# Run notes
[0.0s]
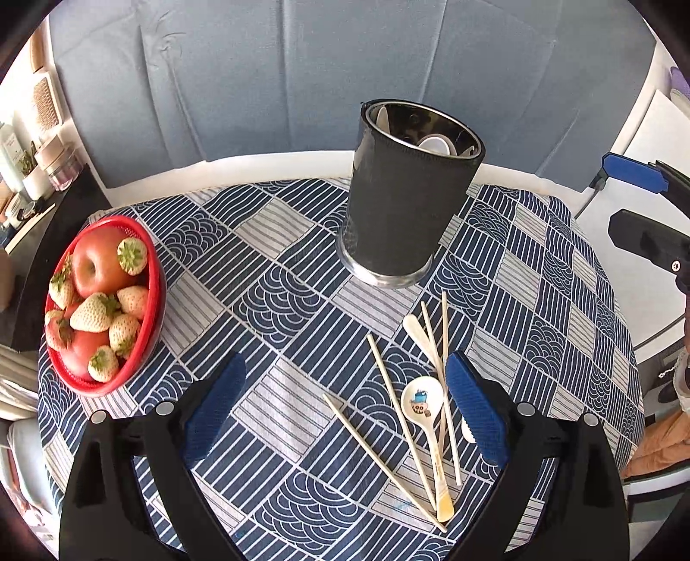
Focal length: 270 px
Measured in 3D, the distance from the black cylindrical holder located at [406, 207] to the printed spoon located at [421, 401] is 174 millimetres.
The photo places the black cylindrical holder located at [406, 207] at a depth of 199 millimetres.
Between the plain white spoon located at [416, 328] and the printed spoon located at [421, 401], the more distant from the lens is the plain white spoon.
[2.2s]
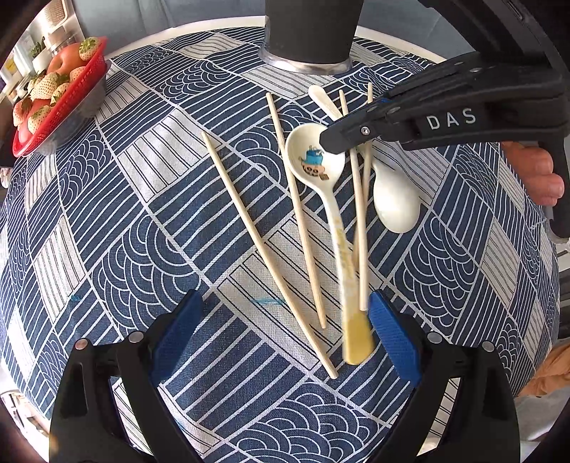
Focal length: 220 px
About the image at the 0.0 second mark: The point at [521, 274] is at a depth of 314 millimetres.
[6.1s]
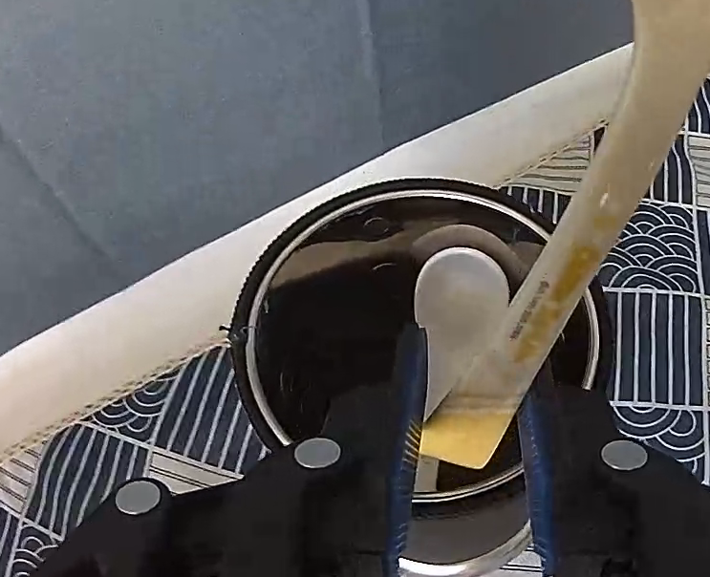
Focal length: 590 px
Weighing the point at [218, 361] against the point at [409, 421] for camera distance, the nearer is the point at [409, 421].
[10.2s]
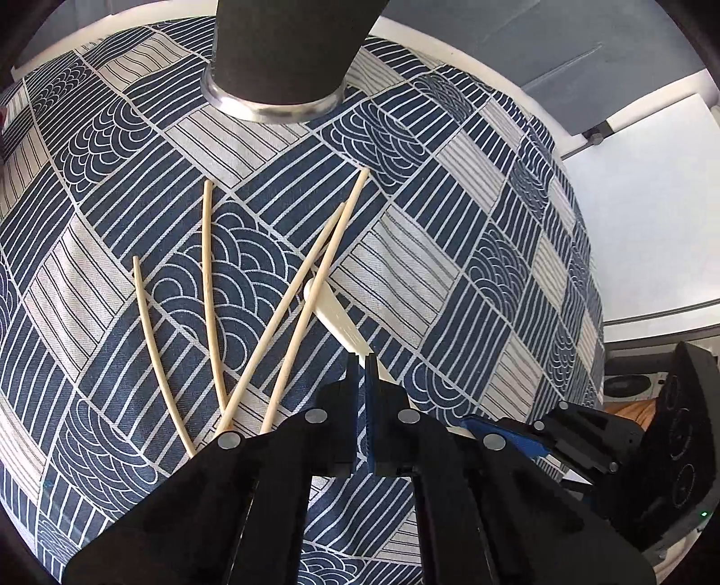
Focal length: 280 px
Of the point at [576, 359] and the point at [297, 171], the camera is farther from the point at [576, 359].
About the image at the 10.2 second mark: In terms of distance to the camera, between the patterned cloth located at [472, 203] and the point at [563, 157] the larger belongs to the point at [563, 157].
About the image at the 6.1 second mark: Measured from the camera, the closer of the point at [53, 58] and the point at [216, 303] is the point at [53, 58].
